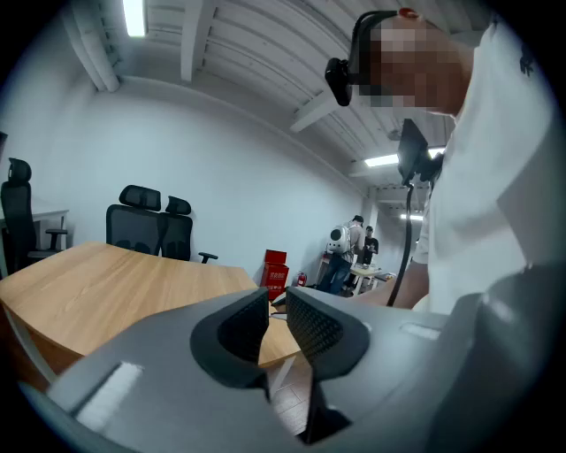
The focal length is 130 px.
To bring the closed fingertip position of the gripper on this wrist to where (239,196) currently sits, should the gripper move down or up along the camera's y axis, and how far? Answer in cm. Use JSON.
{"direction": "up", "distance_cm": 35.6}

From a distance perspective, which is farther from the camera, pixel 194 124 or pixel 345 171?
pixel 345 171

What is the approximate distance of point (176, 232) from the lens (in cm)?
99.4

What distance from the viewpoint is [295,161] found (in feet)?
5.444

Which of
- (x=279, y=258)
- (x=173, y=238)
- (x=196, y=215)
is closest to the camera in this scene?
(x=173, y=238)

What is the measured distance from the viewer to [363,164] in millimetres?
1949

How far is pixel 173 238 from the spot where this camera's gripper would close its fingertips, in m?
1.279

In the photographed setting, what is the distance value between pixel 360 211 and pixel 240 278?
2.716 meters

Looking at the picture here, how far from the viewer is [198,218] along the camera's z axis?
3.989ft

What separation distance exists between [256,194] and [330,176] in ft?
4.091

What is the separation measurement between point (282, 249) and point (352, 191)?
1.763 m

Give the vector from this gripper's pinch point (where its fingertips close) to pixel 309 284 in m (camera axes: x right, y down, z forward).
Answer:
(0.428, 0.928, 1.953)

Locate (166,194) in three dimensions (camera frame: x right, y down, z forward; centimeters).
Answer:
(-110.5, -29.0, 101.4)

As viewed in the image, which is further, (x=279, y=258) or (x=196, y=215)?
(x=279, y=258)

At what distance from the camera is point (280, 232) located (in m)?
1.696

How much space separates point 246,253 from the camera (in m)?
1.511

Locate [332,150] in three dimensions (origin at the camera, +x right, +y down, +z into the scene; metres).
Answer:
(0.785, -1.175, 1.891)

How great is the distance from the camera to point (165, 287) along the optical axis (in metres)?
0.408

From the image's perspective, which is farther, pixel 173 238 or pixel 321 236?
pixel 321 236

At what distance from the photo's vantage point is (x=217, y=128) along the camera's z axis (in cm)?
113.5

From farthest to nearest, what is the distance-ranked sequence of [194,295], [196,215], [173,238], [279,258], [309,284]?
[309,284] > [279,258] > [196,215] > [173,238] > [194,295]

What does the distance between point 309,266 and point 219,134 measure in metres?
2.111

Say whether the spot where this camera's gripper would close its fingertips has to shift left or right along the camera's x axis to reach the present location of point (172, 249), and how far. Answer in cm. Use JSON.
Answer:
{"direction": "left", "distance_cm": 94.7}

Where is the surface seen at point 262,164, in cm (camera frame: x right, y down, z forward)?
(-24.4, -70.0, 145.0)

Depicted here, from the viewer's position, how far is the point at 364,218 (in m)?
2.614

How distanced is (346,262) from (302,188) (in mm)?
1135

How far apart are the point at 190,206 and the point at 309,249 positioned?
5.370 feet
